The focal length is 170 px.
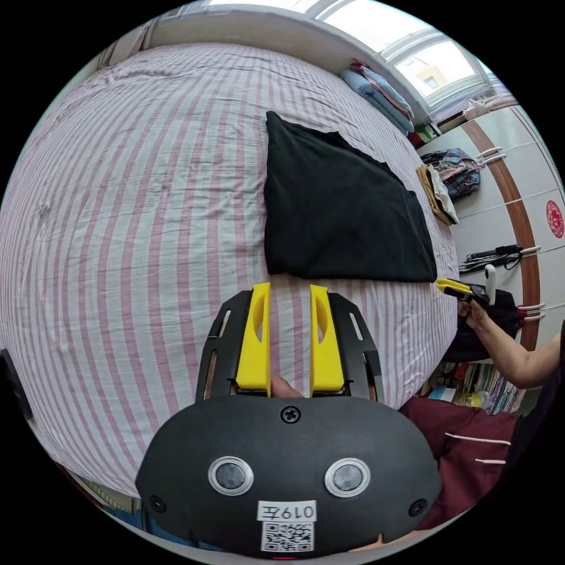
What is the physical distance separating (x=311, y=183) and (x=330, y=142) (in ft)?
0.650

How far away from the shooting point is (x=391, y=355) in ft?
1.077

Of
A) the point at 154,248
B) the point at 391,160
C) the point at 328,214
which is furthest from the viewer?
the point at 391,160

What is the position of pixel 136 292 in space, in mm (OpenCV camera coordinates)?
(-177, 7, 150)

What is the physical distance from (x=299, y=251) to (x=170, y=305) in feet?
0.633

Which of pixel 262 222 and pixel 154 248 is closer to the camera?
pixel 154 248

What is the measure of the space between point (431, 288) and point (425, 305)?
0.098 m

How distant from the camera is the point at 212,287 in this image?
19.6cm

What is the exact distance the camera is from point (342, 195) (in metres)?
0.305

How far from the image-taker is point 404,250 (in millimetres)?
383

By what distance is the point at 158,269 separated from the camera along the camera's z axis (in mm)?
166

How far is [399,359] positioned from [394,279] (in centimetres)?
20.5

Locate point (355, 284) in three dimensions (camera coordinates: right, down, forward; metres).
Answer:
(0.136, -0.004, 0.300)

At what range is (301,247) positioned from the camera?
25.1cm

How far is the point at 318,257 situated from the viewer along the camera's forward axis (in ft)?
0.859

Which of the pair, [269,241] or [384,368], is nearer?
[269,241]

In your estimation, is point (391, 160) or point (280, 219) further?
point (391, 160)

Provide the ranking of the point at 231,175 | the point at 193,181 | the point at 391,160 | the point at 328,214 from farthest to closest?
the point at 391,160 → the point at 328,214 → the point at 231,175 → the point at 193,181

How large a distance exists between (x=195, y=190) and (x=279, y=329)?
236mm

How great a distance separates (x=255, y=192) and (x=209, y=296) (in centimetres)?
17.6

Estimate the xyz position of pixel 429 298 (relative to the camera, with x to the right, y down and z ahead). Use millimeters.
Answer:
(517, 42, 458)

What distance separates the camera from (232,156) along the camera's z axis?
224 millimetres

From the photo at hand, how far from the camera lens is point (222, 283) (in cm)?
20.3
